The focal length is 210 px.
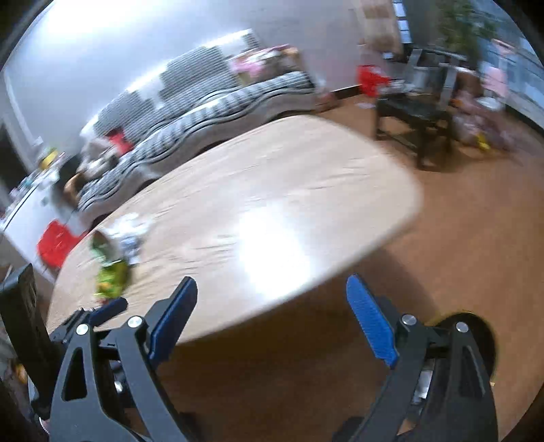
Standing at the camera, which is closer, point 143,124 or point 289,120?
point 289,120

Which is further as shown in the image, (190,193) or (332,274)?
(190,193)

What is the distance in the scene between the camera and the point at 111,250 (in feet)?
1.057

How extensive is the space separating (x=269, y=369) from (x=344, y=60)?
238.3 centimetres

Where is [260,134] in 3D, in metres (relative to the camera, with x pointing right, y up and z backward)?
(-0.035, 0.248, -0.552)

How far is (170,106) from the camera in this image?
1.193m

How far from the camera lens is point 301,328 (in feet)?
1.945

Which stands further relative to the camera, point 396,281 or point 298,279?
point 396,281

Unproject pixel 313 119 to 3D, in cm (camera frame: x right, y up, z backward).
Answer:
(11.2, 28.6, -52.4)

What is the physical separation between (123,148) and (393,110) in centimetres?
171.1

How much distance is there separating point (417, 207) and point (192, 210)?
398mm

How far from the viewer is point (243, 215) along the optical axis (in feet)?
1.119

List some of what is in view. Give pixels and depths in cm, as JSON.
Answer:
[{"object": "trash", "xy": [111, 253], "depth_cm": 32.0}, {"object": "desk", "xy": [272, 190], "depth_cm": 36.1}]

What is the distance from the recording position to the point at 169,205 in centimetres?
45.4

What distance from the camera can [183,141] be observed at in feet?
3.018

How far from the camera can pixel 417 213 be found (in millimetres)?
238

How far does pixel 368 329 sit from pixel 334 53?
7.283 ft

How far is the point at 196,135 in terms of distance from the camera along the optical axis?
0.926 m
